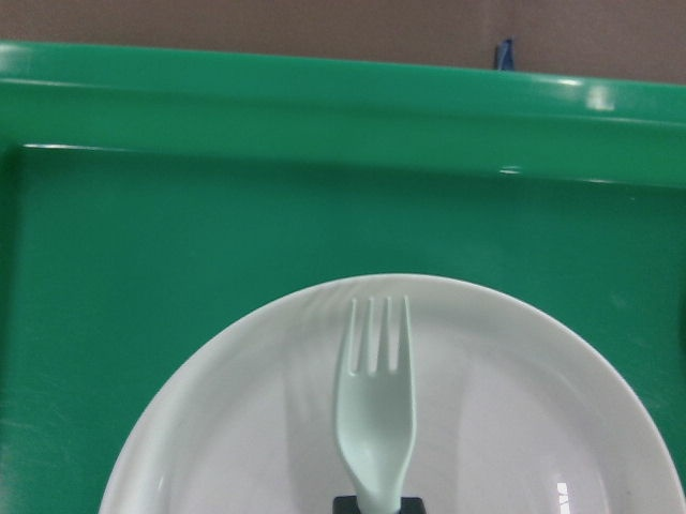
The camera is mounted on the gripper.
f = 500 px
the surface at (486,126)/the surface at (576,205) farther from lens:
The surface at (576,205)
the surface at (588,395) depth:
16.6 centimeters
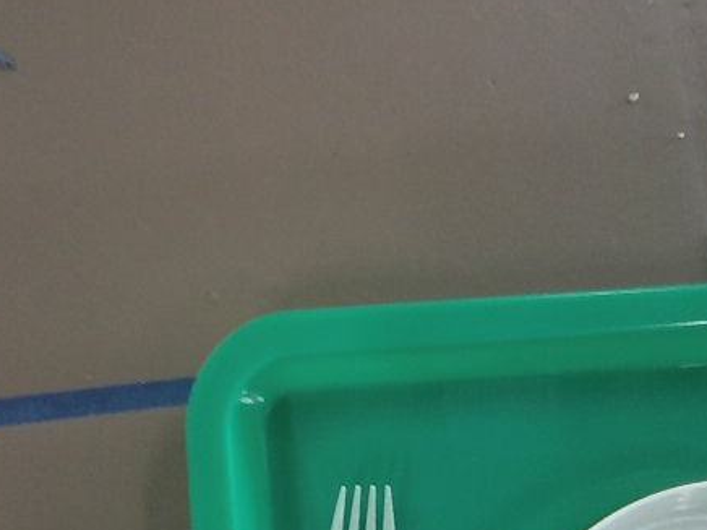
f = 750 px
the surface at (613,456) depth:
27.5 centimeters
